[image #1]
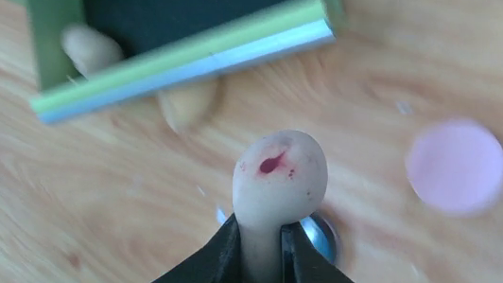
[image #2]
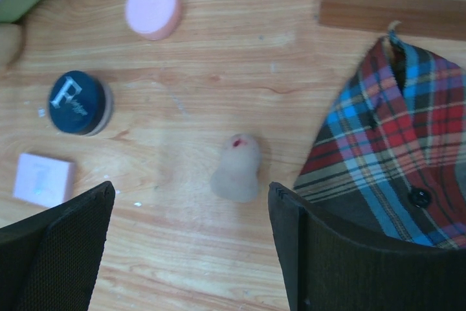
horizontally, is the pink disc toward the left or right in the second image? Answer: left
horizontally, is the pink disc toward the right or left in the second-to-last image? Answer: right
